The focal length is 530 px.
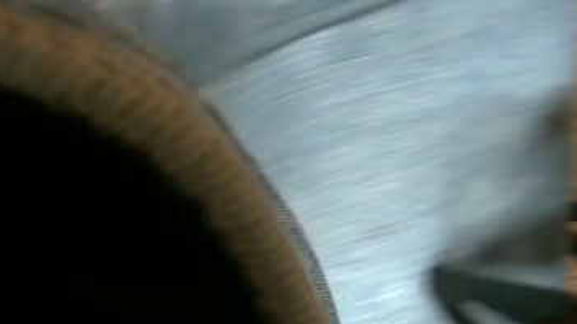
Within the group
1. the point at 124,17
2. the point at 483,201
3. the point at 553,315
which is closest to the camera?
the point at 553,315

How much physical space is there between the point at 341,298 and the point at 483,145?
108 millimetres

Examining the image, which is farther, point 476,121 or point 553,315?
point 476,121

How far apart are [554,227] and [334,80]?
0.490 feet

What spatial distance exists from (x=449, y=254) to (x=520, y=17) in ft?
0.409

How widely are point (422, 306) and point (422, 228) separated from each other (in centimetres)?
4.6

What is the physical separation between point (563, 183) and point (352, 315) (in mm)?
134

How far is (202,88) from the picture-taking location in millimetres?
242

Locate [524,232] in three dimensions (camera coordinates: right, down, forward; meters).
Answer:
(0.129, 0.038, 0.283)

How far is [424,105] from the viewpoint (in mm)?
259

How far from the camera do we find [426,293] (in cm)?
28.2

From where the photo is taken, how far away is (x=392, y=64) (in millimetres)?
253

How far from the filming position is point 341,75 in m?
0.250

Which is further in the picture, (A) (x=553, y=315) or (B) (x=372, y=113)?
(B) (x=372, y=113)

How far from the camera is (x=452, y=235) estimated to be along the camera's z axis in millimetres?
277

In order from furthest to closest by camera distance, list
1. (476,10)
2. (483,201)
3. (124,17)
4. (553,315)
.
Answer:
(483,201), (476,10), (124,17), (553,315)

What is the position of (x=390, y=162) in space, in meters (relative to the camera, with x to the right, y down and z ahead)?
(0.051, 0.000, 0.263)

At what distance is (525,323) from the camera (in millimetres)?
196

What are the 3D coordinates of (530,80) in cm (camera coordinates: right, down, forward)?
(12.2, -4.1, 26.5)

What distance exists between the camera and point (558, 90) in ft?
0.883

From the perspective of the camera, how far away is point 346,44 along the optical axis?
9.75 inches

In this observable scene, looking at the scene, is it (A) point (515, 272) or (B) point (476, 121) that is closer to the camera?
(B) point (476, 121)

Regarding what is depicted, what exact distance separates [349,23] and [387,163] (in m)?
0.069
